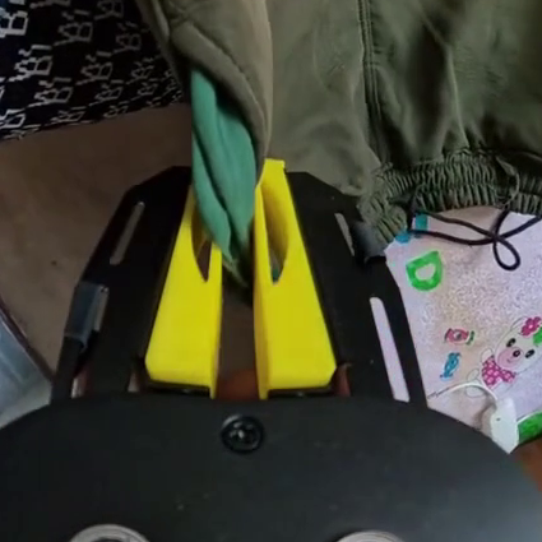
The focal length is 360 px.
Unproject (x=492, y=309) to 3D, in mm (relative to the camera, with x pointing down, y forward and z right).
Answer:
(76, 497, 330)

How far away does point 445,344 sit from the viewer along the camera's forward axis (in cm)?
53.5

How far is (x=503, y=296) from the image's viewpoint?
0.485 m

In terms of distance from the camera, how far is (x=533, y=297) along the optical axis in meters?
0.485

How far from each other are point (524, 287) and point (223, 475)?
57.2 centimetres

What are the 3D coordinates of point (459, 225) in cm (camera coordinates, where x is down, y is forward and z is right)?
(-4.6, 43.8, 24.8)

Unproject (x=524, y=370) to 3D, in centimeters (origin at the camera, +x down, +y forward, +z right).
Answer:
(20.8, 56.5, 44.8)

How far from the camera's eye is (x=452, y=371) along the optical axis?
1.851 ft

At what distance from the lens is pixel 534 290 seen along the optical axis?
0.478 metres

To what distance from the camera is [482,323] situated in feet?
1.675

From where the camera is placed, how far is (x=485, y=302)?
1.614ft

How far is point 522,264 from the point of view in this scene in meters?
0.456

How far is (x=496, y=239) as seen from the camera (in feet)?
1.439
